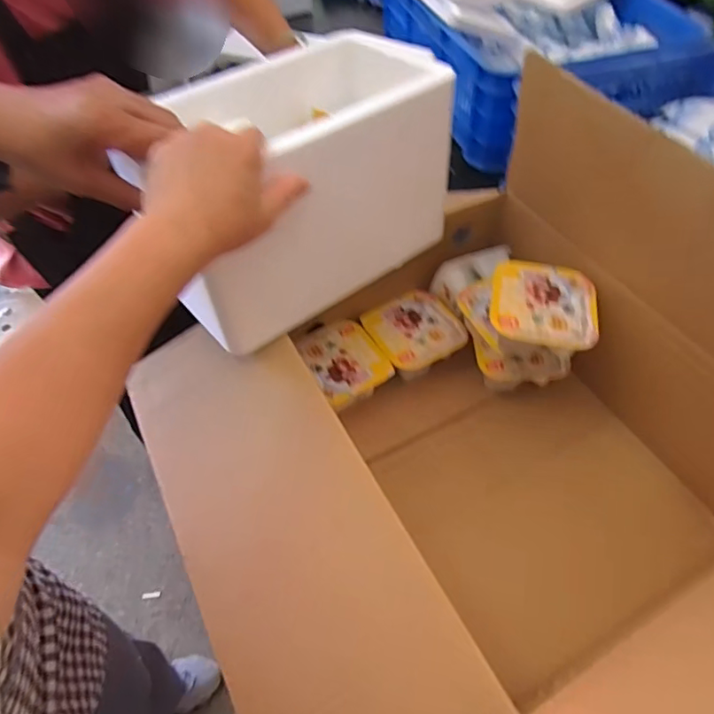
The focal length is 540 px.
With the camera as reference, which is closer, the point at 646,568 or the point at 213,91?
the point at 213,91

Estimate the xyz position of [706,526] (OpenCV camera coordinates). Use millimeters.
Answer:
(359, 174, 558)

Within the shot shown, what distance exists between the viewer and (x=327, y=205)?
0.48 m

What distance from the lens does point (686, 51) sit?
0.87 meters

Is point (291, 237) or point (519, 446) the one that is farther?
point (519, 446)

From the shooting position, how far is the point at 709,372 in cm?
52.3

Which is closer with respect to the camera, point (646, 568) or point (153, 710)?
point (646, 568)

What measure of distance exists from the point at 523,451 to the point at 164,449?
0.40 meters

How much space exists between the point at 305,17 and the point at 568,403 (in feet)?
4.11

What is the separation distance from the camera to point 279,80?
0.54 meters

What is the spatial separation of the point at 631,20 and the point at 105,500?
1585 mm

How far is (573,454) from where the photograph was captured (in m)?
0.63

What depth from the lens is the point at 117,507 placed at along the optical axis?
4.673 feet

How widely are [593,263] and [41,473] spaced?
55.5 cm

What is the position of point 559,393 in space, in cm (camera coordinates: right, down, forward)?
(24.8, 4.5, 66.4)

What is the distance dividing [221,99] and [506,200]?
354mm

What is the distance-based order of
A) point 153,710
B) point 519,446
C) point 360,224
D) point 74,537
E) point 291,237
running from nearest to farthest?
point 291,237, point 360,224, point 519,446, point 153,710, point 74,537

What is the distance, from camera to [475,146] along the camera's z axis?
3.102ft

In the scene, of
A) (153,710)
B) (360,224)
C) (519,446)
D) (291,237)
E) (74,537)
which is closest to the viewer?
(291,237)

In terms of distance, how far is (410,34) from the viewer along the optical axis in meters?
1.09

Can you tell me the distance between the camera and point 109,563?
135.0cm

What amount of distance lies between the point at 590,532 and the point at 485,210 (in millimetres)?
400

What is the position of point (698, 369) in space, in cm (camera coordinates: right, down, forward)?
(33.5, 1.3, 53.2)
